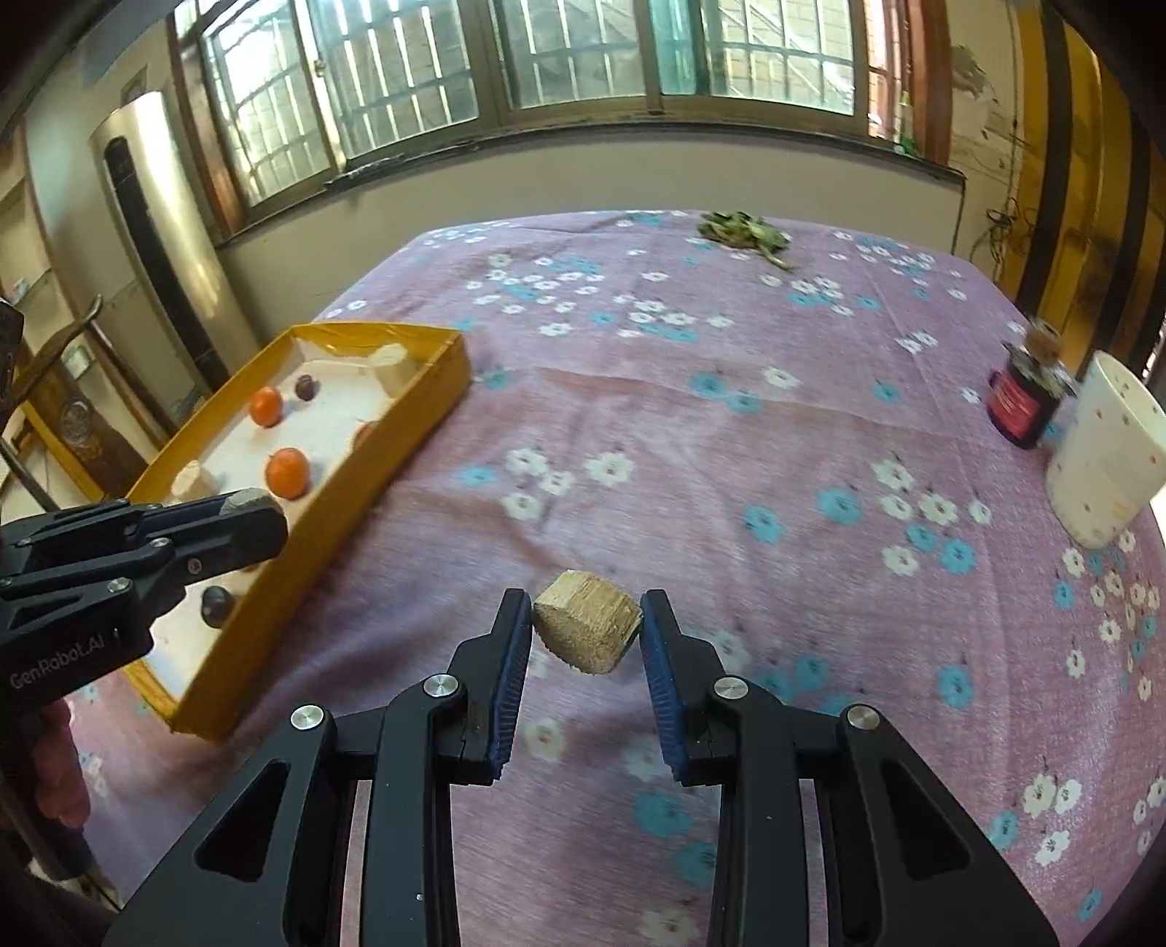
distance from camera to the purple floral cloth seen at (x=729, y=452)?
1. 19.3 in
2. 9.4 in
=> 2
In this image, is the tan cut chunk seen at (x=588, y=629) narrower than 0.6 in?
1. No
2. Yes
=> 1
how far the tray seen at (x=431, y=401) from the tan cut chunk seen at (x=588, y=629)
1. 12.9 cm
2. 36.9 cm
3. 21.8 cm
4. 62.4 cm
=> 3
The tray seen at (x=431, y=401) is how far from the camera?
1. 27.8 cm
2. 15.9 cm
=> 1
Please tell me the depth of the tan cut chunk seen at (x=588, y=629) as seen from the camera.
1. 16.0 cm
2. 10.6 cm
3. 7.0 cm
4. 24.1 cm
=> 2
